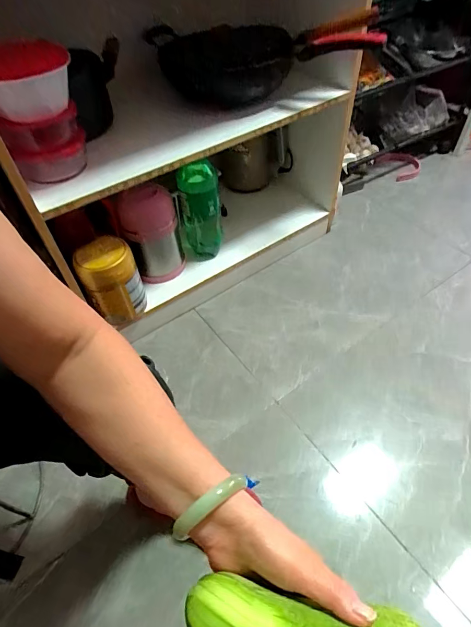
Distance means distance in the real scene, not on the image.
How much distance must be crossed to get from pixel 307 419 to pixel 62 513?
1.770 feet

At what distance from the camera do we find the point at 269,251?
1.15 metres

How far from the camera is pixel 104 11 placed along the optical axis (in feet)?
2.73

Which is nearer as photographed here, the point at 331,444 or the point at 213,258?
the point at 331,444

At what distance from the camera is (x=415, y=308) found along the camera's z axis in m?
1.03

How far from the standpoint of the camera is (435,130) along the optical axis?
1396mm

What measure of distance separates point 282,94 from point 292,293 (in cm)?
51.2

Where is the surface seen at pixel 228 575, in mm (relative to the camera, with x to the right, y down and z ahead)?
(-6, 209, 299)

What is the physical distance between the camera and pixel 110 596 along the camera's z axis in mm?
661

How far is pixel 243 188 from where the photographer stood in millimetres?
1316

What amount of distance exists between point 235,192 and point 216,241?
0.38 meters

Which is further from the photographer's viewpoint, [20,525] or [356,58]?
[356,58]

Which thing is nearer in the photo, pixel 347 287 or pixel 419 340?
pixel 419 340

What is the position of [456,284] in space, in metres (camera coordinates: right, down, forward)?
(0.634, -0.085, 1.079)

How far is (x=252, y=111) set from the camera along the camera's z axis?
0.88 m

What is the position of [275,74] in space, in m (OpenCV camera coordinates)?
(0.086, -0.515, 0.811)

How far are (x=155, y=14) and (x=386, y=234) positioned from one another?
2.846ft

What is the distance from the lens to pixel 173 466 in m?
0.32

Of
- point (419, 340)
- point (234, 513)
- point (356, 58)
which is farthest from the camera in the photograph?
point (419, 340)

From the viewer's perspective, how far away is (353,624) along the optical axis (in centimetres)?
26.5

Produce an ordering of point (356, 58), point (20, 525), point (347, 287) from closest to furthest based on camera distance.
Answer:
point (20, 525), point (356, 58), point (347, 287)

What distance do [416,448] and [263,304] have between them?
0.53 meters

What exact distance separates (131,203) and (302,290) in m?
0.53
